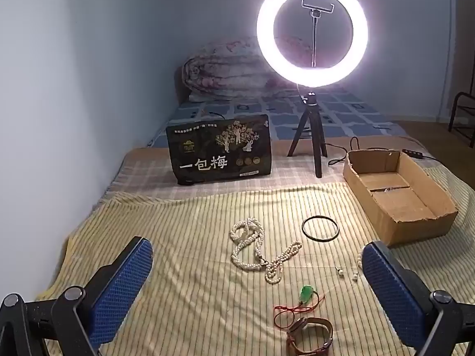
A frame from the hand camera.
Input: Exceeds 0.1 m in width: the black printed bag at 220,153?
Output: Yes.
Input: hey which is further back, the folded quilt at 220,73 or the brown leather watch at 309,337
Output: The folded quilt.
Input: The striped yellow bed cover at 179,304 or the open cardboard box at 398,197: which one is nearer the camera?
Output: The striped yellow bed cover.
